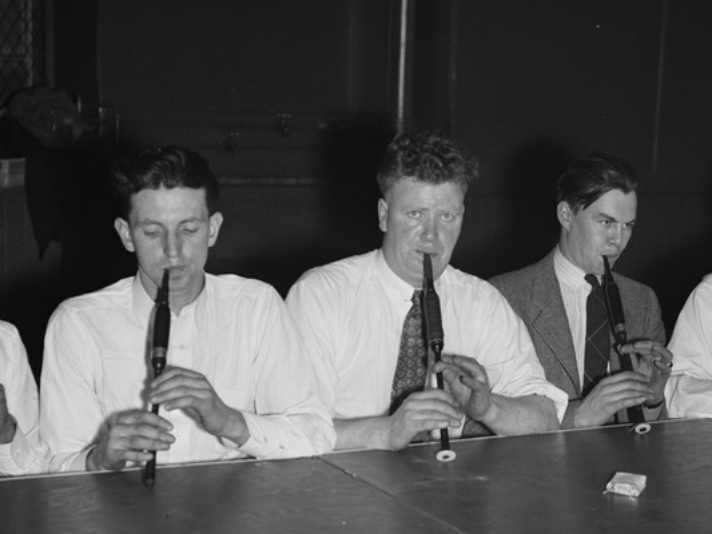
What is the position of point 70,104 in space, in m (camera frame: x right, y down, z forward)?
(-1.03, -0.58, 5.14)

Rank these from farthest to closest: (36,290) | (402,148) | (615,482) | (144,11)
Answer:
(144,11) → (36,290) → (402,148) → (615,482)

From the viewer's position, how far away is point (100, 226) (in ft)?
16.7

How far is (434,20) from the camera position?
6.16 m

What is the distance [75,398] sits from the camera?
9.74 feet

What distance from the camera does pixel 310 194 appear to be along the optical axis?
19.3 feet

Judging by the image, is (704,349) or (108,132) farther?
(108,132)

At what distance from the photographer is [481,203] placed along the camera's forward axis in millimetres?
6274

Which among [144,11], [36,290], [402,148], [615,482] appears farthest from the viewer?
[144,11]

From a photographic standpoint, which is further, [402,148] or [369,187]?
[369,187]

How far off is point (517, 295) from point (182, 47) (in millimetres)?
2567

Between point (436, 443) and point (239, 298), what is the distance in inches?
24.0

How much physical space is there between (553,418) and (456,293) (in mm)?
401

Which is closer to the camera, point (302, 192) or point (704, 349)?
point (704, 349)

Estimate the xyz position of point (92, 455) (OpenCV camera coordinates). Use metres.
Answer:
(-0.52, 0.38, 2.78)

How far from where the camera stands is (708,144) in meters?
6.81

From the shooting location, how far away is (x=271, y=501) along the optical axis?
2.36 meters

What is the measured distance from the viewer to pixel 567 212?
3.68 meters

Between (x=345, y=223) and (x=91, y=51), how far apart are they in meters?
1.24

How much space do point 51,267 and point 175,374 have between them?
2564 mm

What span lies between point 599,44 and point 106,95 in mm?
2325

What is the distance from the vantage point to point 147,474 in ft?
7.98

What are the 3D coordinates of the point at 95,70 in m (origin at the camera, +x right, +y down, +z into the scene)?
(-1.03, -0.78, 5.62)
